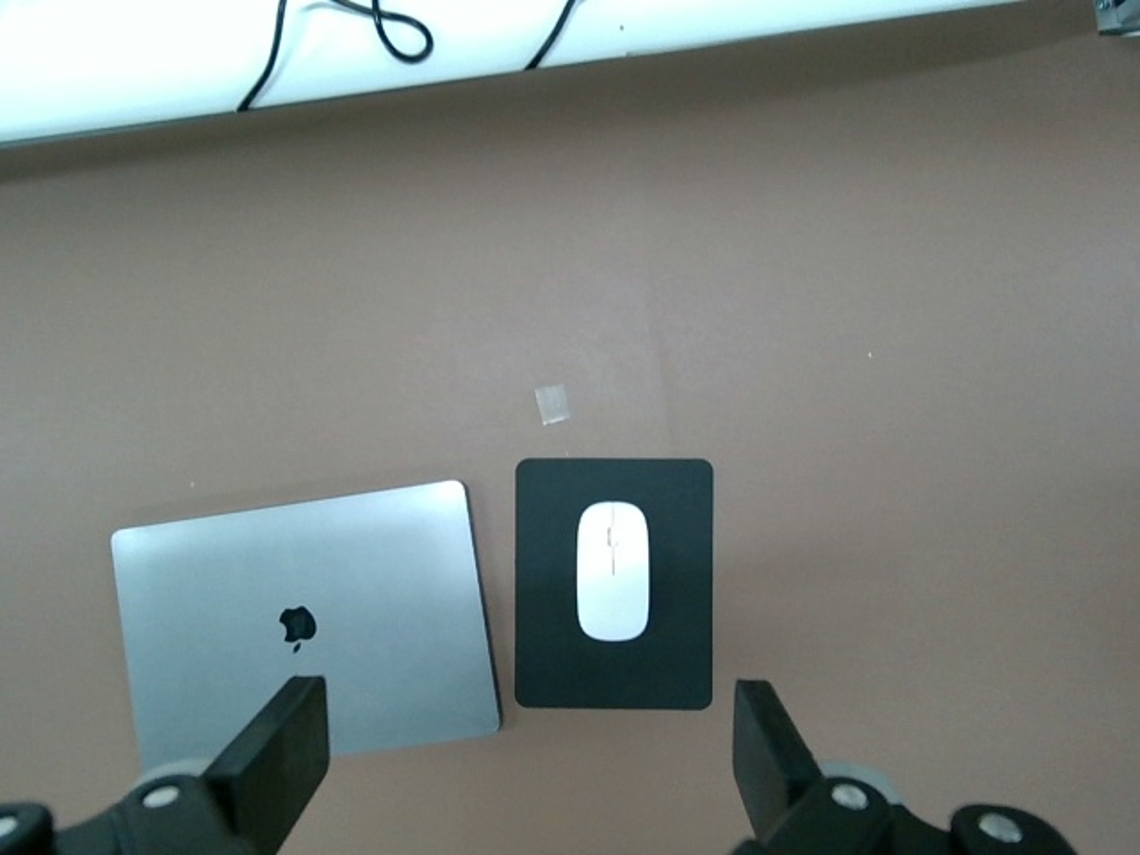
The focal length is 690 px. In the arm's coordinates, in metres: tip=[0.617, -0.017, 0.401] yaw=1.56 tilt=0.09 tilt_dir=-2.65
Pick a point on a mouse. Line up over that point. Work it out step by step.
Mouse: pixel (611, 526)
Going straight down, the gripper lands at: (586, 506)
Offset right in the picture ~ 0.020 m
Offset up in the picture ~ -0.016 m
Picture right, in the arm's axes = (cos(yaw), sin(yaw)) = (cos(1.56), sin(1.56)) = (0.011, 1.000)
Picture up, in the arm's axes = (-sin(yaw), cos(yaw)) = (-1.000, 0.011)
Move = offset right * picture right + offset up * picture up = 0.020 * (0.011, 1.000) + (-0.016) * (-1.000, 0.011) = (0.016, 0.020) m
Goal = tip + move = (0.617, -0.017) + (0.016, 0.020) = (0.633, 0.003) m
Length of the move = sqrt(0.016**2 + 0.020**2) = 0.026 m
Lined up to begin with (within 0.02 m)? 0.026 >= 0.02, so no
